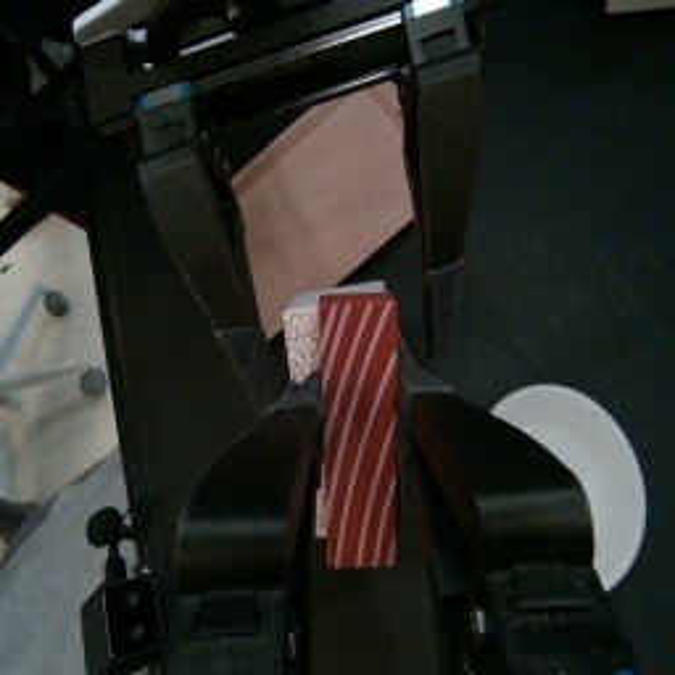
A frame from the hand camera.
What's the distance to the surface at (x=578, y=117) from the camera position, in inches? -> Somewhere near 13.2 inches.
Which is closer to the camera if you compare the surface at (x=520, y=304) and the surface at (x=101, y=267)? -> The nearer one is the surface at (x=520, y=304).
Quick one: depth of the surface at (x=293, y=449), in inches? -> I'd say 3.8 inches.
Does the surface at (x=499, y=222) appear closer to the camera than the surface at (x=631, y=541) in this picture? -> no
